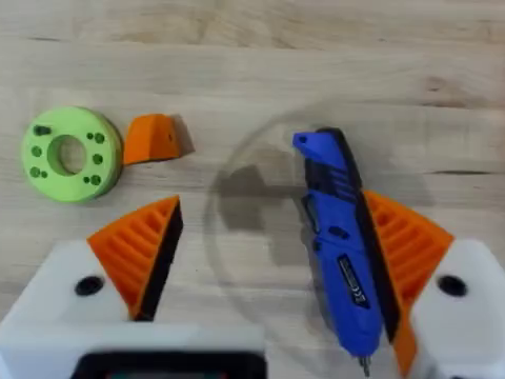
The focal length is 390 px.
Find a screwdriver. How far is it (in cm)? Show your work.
Pixel: (340, 242)
Endpoints: (311, 132), (375, 350)
Apparent span = √((375 - 311)² + (350 - 132)²) = 227 px
Physical span ≈ 19.7 cm
Depth = focal length · physical span / apparent span = 390 · 19.7 / 227 = 33.8 cm
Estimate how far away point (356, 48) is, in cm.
34.8
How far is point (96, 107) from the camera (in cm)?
36.6
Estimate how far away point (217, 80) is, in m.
0.357
